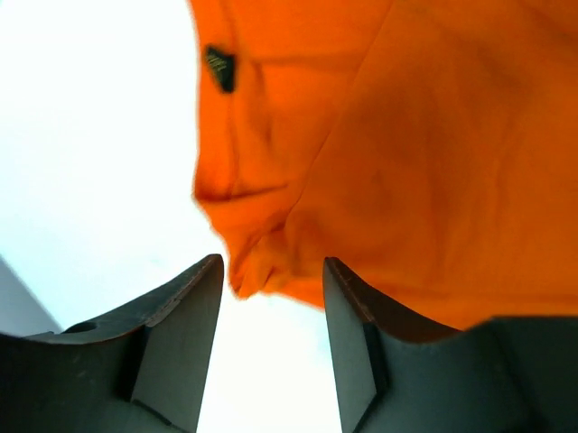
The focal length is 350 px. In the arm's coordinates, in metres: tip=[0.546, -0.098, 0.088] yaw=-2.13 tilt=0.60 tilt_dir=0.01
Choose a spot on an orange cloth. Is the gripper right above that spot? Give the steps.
Orange cloth: at (394, 139)
Where the gripper would land: (306, 221)
Offset right in the image ≈ 0.040 m
Offset up in the image ≈ 0.047 m
Image right, in the arm's axes = (cos(yaw), sin(yaw)) = (cos(-2.13), sin(-2.13)) = (-0.531, -0.848)
Image up, in the arm's axes = (-sin(yaw), cos(yaw)) = (0.848, -0.531)
Move = offset right * image right + offset up * image up = 0.040 * (-0.531, -0.848) + 0.047 * (0.848, -0.531) = (0.019, -0.059) m
New position = tip + move = (0.546, -0.098) + (0.019, -0.059) = (0.565, -0.157) m
Distance to move = sqrt(0.019^2 + (-0.059)^2) = 0.062 m
Lined up (within 0.02 m)? 0.062 >= 0.02, so no
